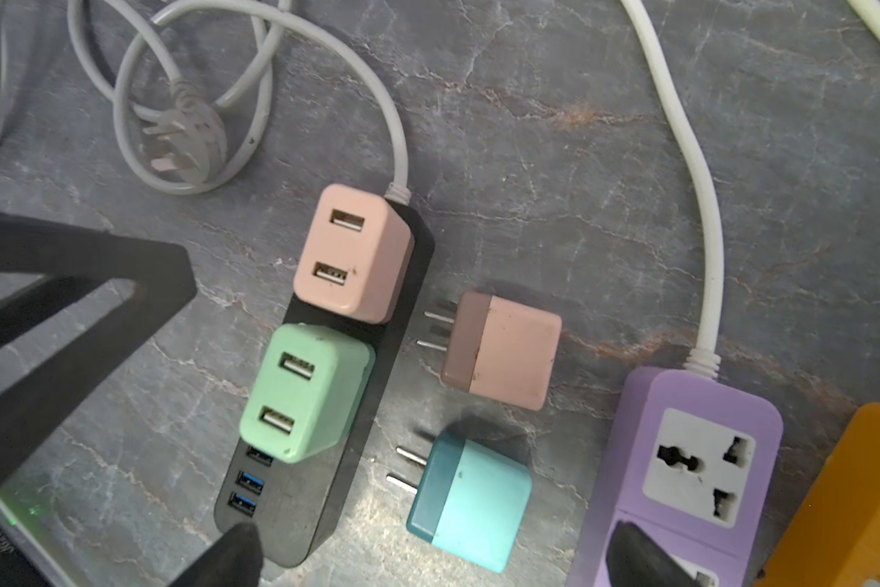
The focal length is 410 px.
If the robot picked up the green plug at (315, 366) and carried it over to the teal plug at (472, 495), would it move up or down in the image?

down

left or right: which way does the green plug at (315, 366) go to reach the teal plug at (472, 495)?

right

